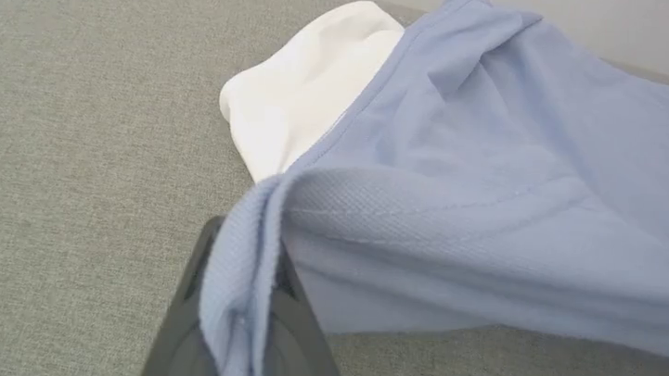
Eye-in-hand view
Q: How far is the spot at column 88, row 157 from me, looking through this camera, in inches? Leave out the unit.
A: 9.3
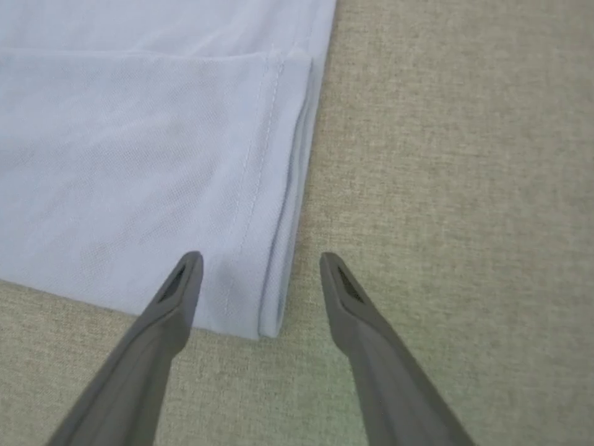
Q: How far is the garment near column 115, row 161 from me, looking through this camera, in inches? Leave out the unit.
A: 5.0
